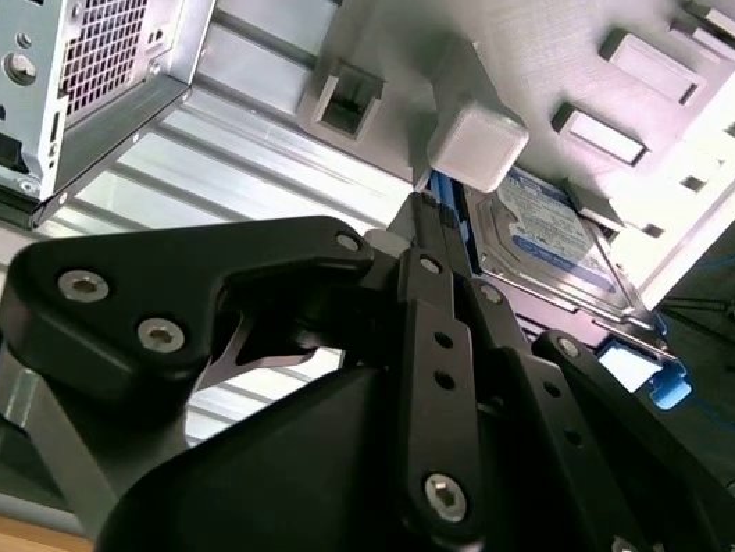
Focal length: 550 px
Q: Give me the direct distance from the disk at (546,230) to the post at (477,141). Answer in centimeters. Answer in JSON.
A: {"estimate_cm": 9.8}
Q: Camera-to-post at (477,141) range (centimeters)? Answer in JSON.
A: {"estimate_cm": 19.4}
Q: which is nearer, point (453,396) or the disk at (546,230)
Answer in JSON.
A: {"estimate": "point (453,396)"}
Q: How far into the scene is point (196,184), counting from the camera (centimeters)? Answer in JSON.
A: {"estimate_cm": 37.1}
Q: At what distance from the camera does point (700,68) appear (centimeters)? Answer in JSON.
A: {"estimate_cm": 30.2}
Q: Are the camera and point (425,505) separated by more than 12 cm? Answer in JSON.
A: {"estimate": false}
